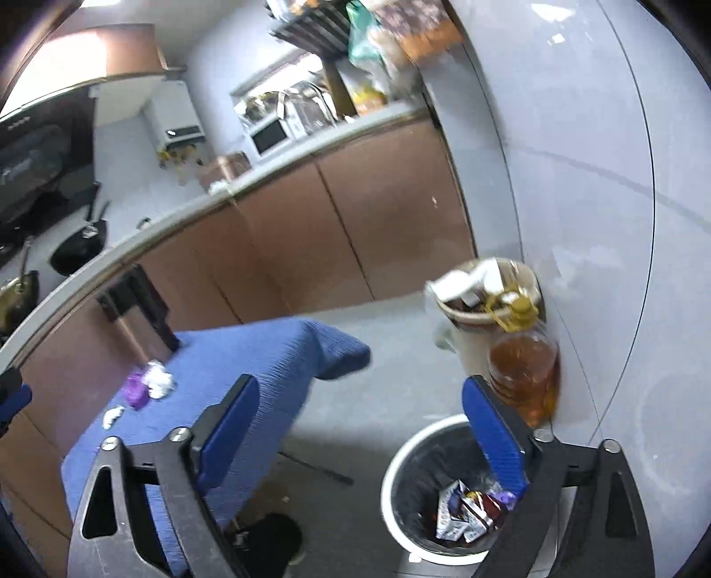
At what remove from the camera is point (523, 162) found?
0.43m

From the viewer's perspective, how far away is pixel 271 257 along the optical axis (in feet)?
3.90

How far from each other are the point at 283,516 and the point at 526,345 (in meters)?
0.76

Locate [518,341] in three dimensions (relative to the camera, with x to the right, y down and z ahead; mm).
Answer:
(348, 84, 533)

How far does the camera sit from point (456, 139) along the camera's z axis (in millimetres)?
594

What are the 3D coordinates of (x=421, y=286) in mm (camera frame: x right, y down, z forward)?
(244, -67, 1083)

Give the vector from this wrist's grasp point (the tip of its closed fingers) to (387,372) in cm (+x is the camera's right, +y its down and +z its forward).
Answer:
(9.0, 20.3, 80.2)

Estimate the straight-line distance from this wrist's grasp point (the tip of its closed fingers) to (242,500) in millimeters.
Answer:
260

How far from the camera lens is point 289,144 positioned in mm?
1341

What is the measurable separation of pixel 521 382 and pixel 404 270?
0.68 meters

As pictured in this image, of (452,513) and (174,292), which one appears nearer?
(452,513)

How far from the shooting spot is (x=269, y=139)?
4.446ft

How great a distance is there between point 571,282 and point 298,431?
860 millimetres

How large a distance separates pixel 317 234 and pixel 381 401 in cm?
67.5

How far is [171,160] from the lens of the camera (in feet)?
4.02

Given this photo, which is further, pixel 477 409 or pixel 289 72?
pixel 289 72

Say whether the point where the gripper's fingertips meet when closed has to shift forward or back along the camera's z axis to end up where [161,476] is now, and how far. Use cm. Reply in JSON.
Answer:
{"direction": "back", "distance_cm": 8.2}

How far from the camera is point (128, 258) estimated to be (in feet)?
2.06

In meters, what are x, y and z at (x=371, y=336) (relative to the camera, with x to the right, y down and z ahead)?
(0.045, 0.139, 1.137)

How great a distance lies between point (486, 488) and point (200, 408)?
20.44 inches

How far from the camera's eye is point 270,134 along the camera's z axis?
1336mm

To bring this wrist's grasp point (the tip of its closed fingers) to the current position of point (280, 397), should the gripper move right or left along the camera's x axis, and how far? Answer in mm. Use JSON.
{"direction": "left", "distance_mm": 109}

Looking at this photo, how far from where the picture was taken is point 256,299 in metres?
1.16

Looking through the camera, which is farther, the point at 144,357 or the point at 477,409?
the point at 144,357

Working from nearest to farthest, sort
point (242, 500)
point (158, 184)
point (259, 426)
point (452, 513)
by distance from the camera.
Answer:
point (242, 500), point (259, 426), point (452, 513), point (158, 184)

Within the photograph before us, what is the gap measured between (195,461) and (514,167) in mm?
721

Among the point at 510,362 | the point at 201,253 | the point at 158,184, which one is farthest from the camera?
the point at 158,184
